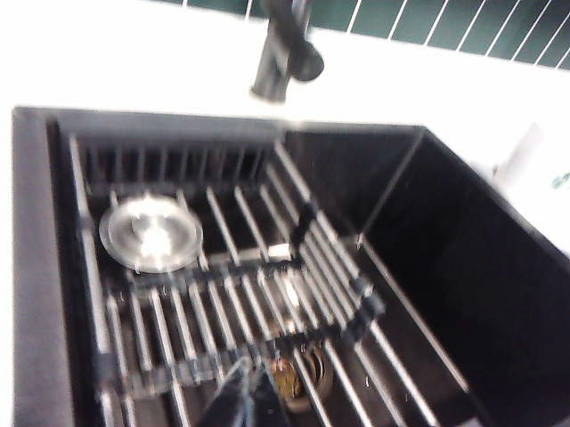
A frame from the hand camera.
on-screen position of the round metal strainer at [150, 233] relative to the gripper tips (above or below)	Above.
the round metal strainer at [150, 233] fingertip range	28 cm.
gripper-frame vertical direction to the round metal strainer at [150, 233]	Down.
